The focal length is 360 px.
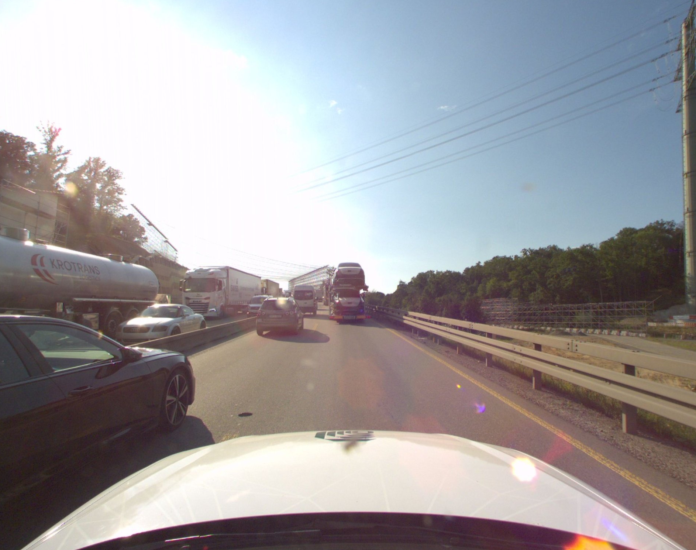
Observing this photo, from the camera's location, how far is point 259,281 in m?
40.6

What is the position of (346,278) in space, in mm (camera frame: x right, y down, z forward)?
(-78, 234, 21088)

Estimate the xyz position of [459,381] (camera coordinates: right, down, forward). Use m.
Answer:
(2.03, 1.91, 6.47)

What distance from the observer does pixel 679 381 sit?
32.0m

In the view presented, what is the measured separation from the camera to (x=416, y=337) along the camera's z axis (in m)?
14.2

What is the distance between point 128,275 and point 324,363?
11.0m

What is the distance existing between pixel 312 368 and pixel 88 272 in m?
9.67

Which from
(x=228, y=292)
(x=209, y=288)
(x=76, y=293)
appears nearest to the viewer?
(x=76, y=293)

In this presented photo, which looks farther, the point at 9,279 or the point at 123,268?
the point at 123,268

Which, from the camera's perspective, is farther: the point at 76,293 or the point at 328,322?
the point at 328,322

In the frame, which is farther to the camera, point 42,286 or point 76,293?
point 76,293

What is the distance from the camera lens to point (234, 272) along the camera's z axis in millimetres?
29670

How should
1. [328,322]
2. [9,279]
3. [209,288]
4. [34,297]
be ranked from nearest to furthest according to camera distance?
1. [9,279]
2. [34,297]
3. [328,322]
4. [209,288]

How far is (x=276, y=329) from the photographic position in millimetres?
14356

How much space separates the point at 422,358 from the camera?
29.6 feet

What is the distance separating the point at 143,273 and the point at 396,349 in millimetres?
12234

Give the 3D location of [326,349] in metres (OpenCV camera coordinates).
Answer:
(-0.65, 2.22, 10.67)

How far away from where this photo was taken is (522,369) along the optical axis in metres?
7.59

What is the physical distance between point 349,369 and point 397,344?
4464 millimetres

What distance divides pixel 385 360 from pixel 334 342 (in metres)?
3.86

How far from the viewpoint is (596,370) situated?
14.2ft

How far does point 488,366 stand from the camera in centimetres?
798

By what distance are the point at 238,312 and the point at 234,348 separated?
2044 centimetres
